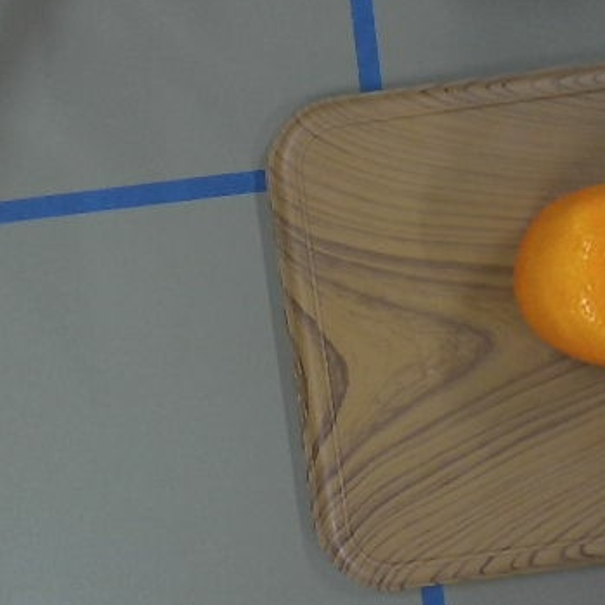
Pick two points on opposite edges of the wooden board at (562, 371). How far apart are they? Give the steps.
Real span ≈ 20.9 cm
Edges: (524, 77), (587, 562)
Apparent span = √((587 - 524)² + (562 - 77)²) = 489 px
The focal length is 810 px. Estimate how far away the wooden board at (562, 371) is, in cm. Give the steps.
Depth = focal length × real span / apparent span = 810 × 20.9 / 489 = 34.6 cm
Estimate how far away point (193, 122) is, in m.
0.364
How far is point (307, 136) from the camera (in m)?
0.350
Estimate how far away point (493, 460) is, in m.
0.343
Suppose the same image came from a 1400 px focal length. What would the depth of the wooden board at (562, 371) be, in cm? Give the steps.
Depth = focal length × real span / apparent span = 1400 × 20.9 / 489 = 59.8 cm
